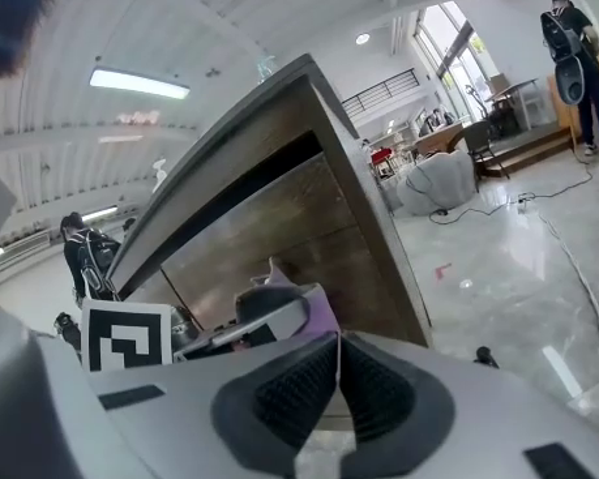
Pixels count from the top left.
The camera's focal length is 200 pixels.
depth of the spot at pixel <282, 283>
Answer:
I'd estimate 0.217 m.
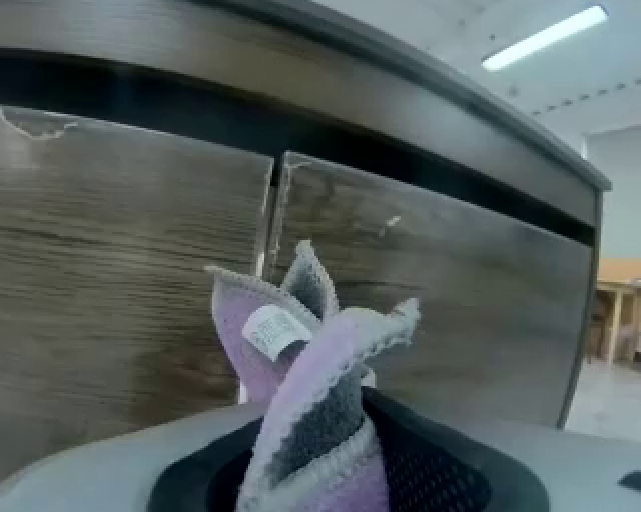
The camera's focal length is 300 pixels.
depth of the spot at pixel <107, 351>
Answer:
I'd estimate 0.132 m.
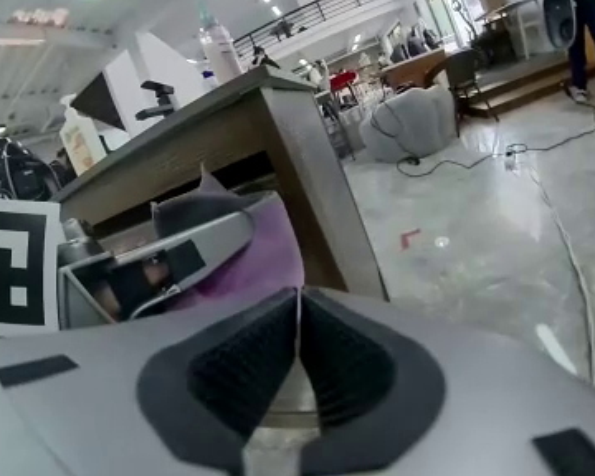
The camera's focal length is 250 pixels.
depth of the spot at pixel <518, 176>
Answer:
I'd estimate 1.077 m.
